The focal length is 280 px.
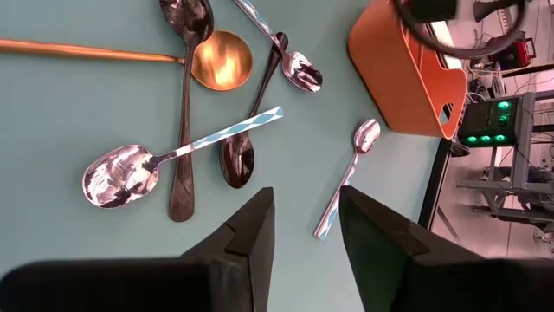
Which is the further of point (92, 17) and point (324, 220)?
point (324, 220)

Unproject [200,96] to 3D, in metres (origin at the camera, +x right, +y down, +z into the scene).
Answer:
(-0.062, -0.049, 0.233)

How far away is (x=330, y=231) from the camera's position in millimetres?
337

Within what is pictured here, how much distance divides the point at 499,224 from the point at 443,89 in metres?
4.278

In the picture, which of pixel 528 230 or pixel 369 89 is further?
pixel 528 230

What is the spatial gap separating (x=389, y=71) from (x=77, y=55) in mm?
318

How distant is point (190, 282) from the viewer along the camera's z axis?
34mm

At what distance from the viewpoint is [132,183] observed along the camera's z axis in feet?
0.606

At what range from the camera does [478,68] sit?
426.9 centimetres

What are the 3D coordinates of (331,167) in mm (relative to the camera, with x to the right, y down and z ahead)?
(69, 14, 340)

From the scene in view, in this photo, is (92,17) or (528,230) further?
(528,230)

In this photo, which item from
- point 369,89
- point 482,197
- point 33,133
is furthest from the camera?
point 482,197

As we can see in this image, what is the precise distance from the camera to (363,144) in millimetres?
369

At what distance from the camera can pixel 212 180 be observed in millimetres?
239

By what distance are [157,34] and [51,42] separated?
68mm

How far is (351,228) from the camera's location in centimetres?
8.9

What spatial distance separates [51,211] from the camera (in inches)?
6.66

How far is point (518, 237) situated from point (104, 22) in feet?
15.188

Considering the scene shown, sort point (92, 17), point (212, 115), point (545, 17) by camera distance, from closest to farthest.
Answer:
point (92, 17) → point (212, 115) → point (545, 17)

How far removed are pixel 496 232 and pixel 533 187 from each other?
1.029 m

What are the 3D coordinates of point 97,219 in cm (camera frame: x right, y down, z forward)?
(-11.8, 4.2, 18.5)

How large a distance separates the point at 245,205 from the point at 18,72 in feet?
0.561

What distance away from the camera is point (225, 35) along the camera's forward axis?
0.228 meters
